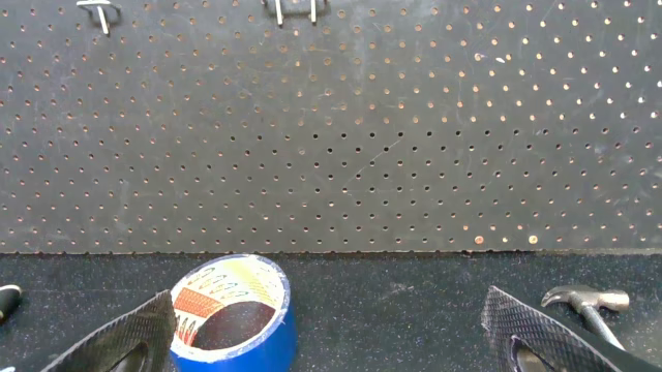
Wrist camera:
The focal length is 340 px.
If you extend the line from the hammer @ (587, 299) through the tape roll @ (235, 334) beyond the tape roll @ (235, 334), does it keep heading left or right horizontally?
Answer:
Left
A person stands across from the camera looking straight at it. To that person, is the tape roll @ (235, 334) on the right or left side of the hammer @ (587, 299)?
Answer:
Right
